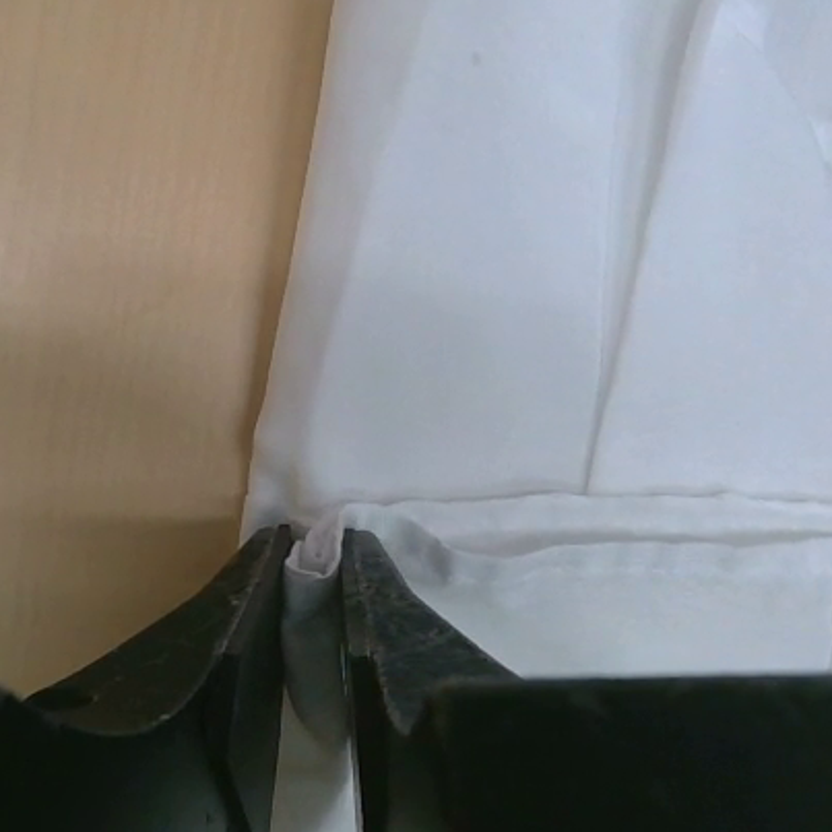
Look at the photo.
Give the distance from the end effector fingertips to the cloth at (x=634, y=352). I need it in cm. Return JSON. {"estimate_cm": 7.9}
